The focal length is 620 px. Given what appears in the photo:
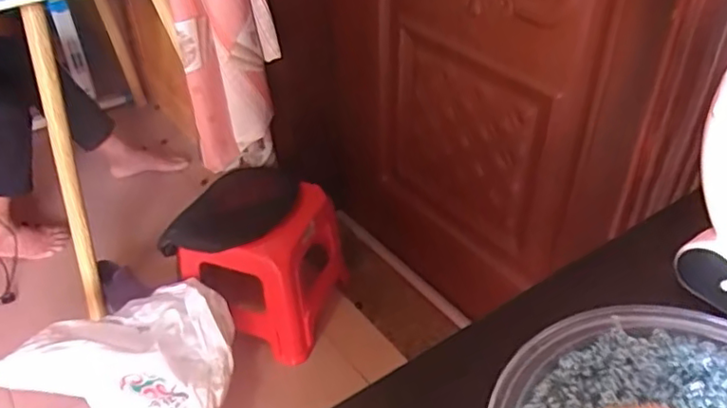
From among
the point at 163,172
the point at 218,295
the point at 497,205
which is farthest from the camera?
the point at 163,172

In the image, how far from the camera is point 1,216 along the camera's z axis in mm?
1470

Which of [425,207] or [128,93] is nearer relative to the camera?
[425,207]

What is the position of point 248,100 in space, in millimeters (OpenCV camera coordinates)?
(-231, -208, 1246)

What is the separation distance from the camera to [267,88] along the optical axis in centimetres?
124.8

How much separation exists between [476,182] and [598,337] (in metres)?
0.776

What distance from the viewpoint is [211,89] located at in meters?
1.271

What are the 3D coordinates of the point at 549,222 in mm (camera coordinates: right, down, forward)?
(322, 32, 1080)

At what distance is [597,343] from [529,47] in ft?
2.076

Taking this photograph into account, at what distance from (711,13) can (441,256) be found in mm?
878

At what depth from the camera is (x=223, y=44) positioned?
1.201m

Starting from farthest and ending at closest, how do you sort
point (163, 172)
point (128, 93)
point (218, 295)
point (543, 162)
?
point (128, 93), point (163, 172), point (218, 295), point (543, 162)

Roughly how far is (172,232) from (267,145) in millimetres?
285

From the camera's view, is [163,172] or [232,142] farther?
[163,172]

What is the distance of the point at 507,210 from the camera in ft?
3.750

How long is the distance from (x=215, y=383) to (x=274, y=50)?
65.5cm

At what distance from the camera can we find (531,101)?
98.5 centimetres

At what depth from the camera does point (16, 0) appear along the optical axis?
1.073 metres

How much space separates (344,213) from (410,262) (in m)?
0.194

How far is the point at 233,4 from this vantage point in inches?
45.06

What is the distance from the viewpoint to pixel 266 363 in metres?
1.400

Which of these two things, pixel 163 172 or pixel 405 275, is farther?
pixel 163 172

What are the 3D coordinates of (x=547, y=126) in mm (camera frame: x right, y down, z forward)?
(287, -121, 970)
